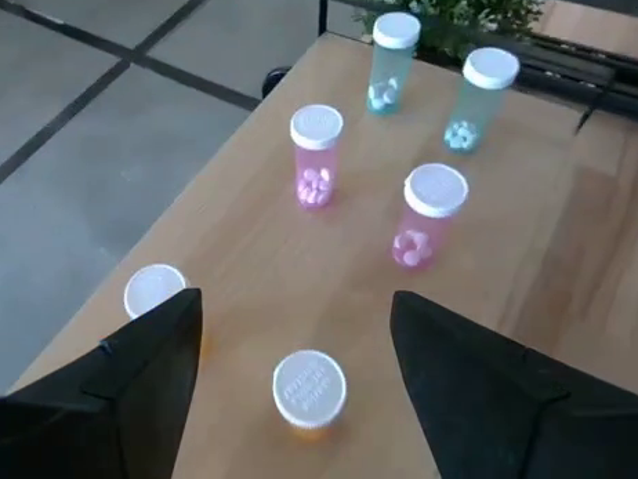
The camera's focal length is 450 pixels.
Fingers closer to the pink bottle @ (435, 187) or the white cap @ (310, 377)?
the white cap

